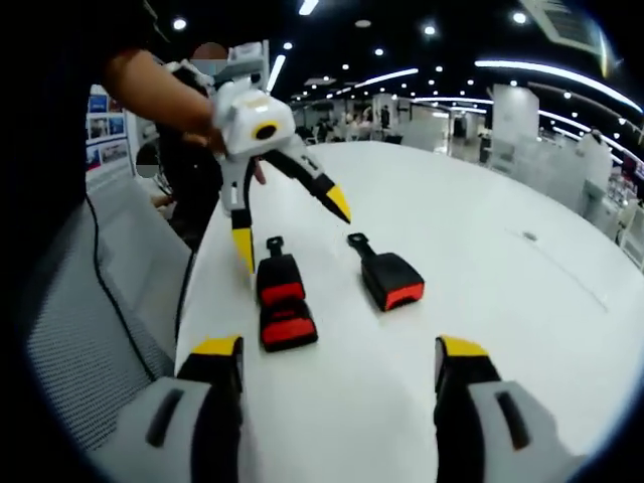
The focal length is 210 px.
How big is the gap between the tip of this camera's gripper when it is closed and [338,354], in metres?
0.058

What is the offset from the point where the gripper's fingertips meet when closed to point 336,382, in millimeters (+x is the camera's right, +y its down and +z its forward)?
(3, 50, 24)

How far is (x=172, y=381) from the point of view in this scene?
0.044 meters

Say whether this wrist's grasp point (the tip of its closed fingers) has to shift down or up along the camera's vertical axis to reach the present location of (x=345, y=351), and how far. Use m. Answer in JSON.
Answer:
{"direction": "down", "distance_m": 0.033}

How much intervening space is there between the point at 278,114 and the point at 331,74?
6.205 m

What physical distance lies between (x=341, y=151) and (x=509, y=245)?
1.068 metres

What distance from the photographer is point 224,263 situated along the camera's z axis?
0.989 ft

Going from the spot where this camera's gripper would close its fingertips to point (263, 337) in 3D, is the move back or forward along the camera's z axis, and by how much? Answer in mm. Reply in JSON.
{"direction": "forward", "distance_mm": 44}

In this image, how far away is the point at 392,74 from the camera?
13.519ft

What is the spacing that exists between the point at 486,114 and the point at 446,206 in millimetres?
5332

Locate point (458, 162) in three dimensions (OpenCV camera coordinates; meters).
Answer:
(0.689, -0.447, 0.909)

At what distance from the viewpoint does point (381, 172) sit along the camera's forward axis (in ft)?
2.229

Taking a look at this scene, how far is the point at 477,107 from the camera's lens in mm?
3524

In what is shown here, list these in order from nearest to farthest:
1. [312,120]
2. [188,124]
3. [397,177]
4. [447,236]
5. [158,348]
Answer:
[158,348]
[188,124]
[447,236]
[397,177]
[312,120]

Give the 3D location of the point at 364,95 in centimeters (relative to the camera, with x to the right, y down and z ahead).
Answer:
(101.9, -422.1, 475.9)

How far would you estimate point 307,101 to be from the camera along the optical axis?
493.2 centimetres

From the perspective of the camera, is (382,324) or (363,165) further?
(363,165)

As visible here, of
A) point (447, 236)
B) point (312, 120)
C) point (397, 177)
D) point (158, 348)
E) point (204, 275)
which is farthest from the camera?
point (312, 120)

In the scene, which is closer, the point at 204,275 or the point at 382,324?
the point at 382,324

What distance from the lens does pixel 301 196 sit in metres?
0.516

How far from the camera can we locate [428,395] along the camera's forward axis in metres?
0.127

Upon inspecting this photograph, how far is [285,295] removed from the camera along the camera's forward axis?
0.210 m

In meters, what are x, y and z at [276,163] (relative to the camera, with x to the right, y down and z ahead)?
(-0.063, -0.102, 0.241)

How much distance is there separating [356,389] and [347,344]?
0.152 feet

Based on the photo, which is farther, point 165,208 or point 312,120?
point 312,120

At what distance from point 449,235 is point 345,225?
0.606 feet

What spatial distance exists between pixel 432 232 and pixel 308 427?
1.088 ft
